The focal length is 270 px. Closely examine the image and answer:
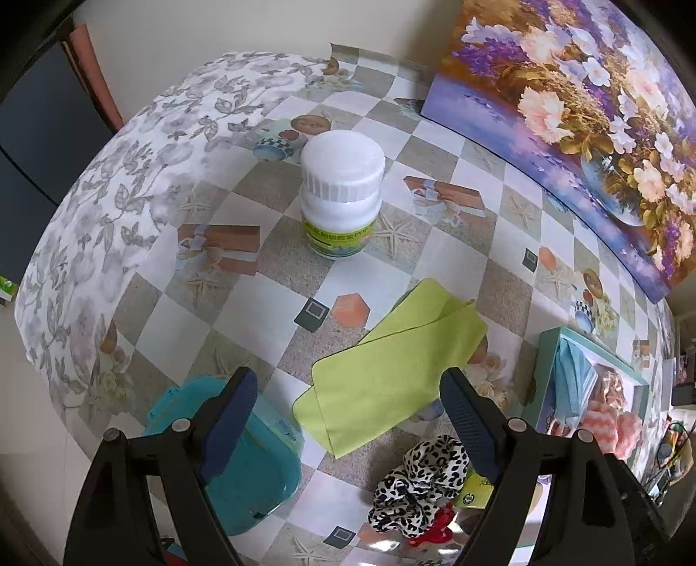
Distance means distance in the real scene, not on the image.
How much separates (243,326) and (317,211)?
0.114 m

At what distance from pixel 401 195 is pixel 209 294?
210 mm

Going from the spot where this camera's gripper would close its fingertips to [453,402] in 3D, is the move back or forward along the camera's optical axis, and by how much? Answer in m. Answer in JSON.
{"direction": "back", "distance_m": 0.031}

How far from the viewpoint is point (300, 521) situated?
16.7 centimetres

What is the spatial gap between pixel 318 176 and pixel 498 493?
156mm

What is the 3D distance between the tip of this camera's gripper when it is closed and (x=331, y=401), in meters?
0.083

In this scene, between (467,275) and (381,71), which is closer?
(467,275)

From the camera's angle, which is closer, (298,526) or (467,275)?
(298,526)

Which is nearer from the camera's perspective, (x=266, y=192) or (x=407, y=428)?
(x=407, y=428)

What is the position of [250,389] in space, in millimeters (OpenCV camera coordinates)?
(-41, 39, 104)

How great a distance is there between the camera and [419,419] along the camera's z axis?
7.85 inches

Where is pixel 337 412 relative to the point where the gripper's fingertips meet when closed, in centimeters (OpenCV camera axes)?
(-0.7, 5.5, 6.6)

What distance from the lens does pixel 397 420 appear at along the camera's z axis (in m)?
0.197

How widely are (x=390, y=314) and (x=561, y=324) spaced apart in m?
0.209

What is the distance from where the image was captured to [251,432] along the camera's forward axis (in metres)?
0.112

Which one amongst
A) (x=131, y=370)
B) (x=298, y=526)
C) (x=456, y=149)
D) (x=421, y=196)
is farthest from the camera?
(x=456, y=149)

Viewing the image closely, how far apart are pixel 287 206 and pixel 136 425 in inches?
10.38

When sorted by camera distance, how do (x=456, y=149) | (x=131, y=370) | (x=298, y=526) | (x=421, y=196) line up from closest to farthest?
(x=298, y=526)
(x=131, y=370)
(x=421, y=196)
(x=456, y=149)

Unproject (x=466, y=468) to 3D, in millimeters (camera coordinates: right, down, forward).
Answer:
(84, 119, 146)

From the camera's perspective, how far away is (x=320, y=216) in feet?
0.548

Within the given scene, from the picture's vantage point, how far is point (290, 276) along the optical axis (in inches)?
8.85

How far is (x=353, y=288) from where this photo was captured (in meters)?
0.226

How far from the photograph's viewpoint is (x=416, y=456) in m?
0.164

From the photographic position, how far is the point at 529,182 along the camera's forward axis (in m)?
0.285

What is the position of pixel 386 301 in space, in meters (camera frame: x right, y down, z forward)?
(0.034, 0.002, 0.225)

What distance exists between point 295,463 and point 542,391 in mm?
216

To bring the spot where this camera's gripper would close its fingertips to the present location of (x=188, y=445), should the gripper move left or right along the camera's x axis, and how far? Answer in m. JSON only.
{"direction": "left", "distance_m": 0.049}
